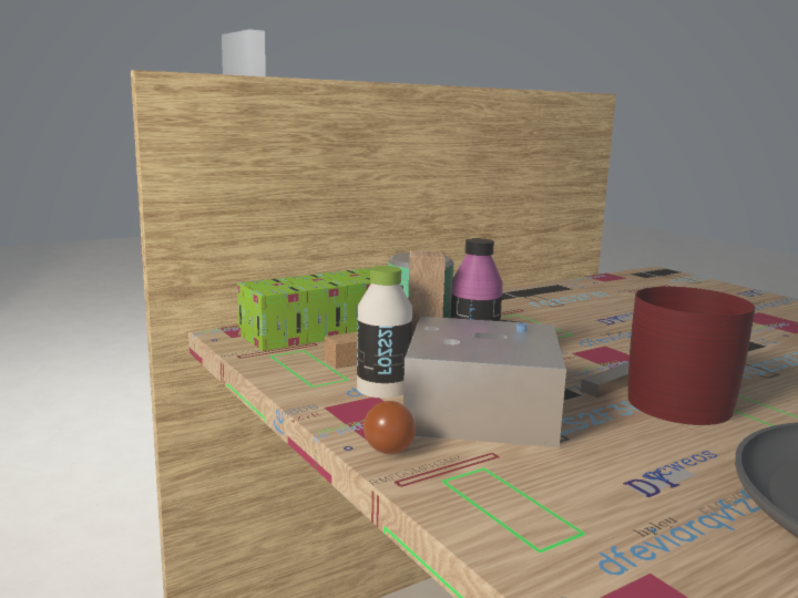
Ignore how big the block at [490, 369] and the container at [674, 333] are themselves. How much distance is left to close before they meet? 7.3 centimeters
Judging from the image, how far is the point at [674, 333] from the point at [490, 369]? 17.8 centimeters
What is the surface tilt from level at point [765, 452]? 36°
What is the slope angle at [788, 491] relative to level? 0°
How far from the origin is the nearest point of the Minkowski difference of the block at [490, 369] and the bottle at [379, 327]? 0.6 centimeters
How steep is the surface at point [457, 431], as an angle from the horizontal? 90°
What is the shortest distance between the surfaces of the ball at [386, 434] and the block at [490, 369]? 1.2 centimeters
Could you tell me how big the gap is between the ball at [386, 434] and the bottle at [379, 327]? 9.2 centimeters
